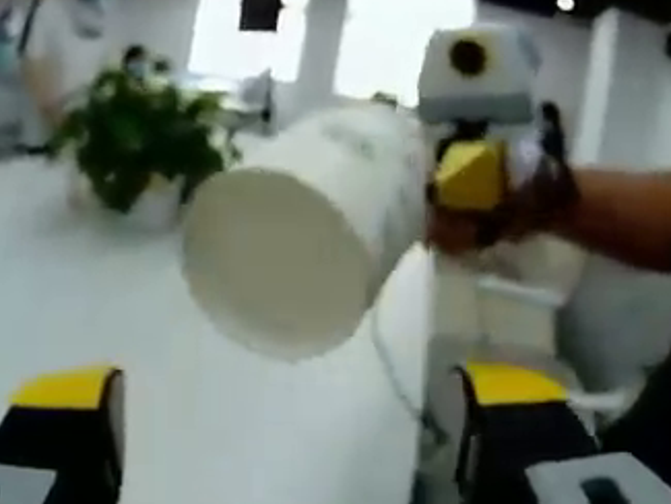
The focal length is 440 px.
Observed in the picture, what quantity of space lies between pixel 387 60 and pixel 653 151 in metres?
3.284

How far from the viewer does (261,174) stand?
0.306 ft

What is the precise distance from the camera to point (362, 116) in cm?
14.2

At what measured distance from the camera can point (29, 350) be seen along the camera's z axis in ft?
1.400

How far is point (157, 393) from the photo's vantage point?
441 millimetres

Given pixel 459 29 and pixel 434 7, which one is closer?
pixel 459 29

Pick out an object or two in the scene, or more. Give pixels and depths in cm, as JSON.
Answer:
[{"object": "paper cup", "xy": [302, 246], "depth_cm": 9.4}]

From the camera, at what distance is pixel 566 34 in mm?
4236

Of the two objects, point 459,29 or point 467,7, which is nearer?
point 459,29

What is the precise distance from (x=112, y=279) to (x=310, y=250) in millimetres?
635

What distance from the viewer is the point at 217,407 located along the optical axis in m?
0.448

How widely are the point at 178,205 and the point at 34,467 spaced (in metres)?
0.832

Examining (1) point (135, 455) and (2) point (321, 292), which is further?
(1) point (135, 455)

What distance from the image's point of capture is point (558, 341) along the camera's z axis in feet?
4.546

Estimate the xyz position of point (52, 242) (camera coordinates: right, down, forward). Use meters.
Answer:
(-0.505, -0.001, 0.676)

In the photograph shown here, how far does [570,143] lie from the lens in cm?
461.8

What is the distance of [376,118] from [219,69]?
5865 millimetres

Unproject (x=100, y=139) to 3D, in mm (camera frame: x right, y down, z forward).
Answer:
(-410, -189, 672)
